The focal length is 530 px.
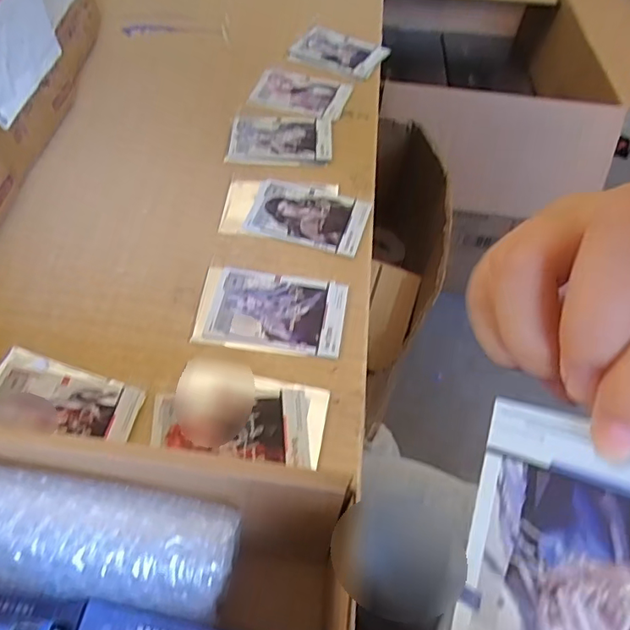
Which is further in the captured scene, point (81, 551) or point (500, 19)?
point (500, 19)

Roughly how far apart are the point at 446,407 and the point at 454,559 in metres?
0.745

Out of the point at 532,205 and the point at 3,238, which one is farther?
the point at 532,205

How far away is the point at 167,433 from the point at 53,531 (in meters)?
0.118

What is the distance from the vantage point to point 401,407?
1221 millimetres

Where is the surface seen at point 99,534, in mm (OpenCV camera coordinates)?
(-91, 91, 225)

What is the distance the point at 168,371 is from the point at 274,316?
0.281 ft

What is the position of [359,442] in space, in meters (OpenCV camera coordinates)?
(0.027, 0.080, 0.347)

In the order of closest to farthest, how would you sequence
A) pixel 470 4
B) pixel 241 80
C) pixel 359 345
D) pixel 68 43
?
1. pixel 359 345
2. pixel 68 43
3. pixel 241 80
4. pixel 470 4

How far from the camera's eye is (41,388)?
0.348 m

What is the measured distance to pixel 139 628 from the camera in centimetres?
22.9

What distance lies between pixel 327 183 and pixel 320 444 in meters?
0.244

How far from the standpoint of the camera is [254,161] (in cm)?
49.5

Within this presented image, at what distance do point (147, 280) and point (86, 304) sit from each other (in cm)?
4.9

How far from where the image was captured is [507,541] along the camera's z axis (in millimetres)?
151

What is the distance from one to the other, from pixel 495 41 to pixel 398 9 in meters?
0.338

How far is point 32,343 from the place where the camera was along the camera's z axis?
369 millimetres

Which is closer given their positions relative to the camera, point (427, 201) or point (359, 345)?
point (359, 345)

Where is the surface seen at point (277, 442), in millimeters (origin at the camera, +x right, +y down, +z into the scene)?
(-24, 80, 343)

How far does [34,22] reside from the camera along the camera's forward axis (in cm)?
45.1

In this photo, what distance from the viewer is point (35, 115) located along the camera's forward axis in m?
0.467

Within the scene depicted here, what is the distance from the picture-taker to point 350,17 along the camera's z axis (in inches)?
43.41

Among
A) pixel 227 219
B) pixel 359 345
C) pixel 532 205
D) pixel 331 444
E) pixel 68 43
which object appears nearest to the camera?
pixel 331 444
